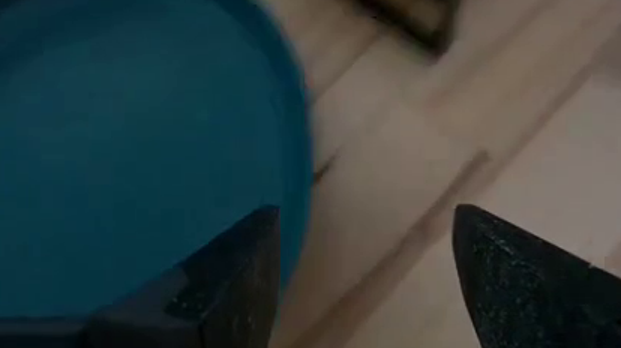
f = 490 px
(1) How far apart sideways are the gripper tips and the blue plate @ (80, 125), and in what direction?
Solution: 11 cm to the left
